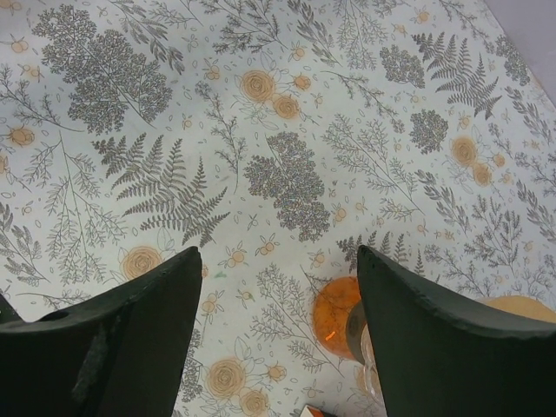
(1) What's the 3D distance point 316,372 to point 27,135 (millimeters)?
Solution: 392 mm
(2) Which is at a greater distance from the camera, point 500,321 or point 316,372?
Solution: point 316,372
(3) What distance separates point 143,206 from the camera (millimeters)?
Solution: 355 mm
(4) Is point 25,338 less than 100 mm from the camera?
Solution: yes
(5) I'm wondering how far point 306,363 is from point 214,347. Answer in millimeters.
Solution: 104 mm
